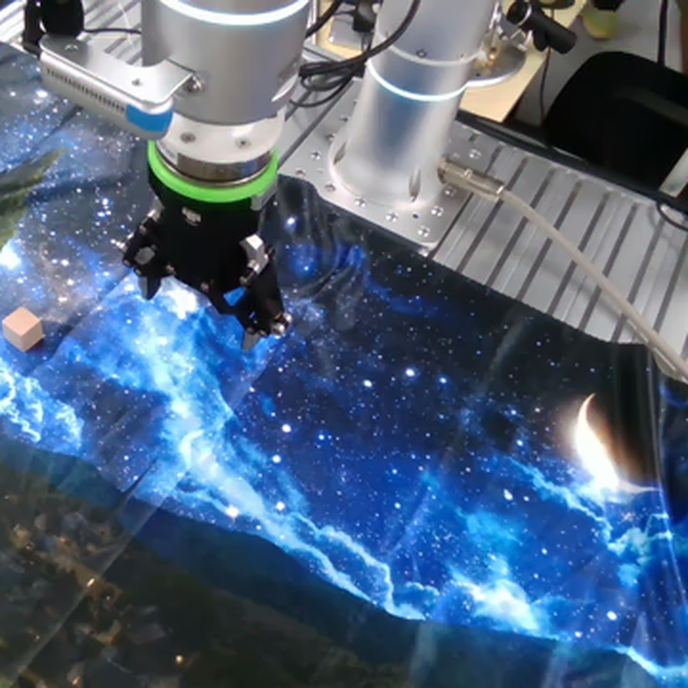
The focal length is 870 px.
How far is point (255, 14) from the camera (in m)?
0.465
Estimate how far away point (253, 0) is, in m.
0.456
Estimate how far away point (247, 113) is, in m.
0.517
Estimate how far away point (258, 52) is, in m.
0.487
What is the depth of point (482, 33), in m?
0.973
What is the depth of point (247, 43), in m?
0.485
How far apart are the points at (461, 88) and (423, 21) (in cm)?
11.2
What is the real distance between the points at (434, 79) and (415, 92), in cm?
2.8
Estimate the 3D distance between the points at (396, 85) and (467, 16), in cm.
11.4
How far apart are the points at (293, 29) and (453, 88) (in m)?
0.572
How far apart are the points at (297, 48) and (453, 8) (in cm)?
49.4
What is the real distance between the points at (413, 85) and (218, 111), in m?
0.557
